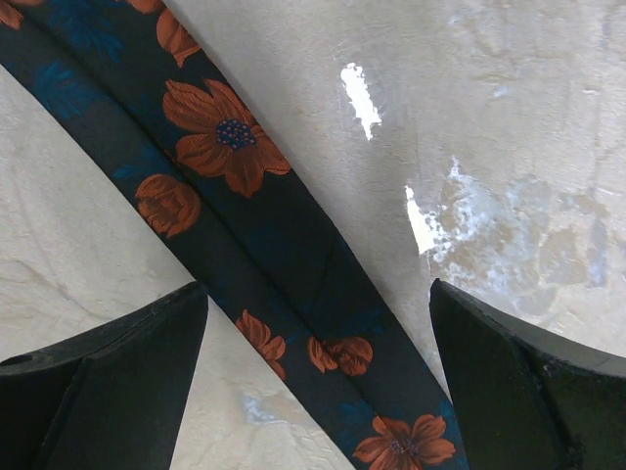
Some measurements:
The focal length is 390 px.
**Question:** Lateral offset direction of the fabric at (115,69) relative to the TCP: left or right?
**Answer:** left

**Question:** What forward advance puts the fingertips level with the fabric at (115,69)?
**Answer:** about 0.036 m

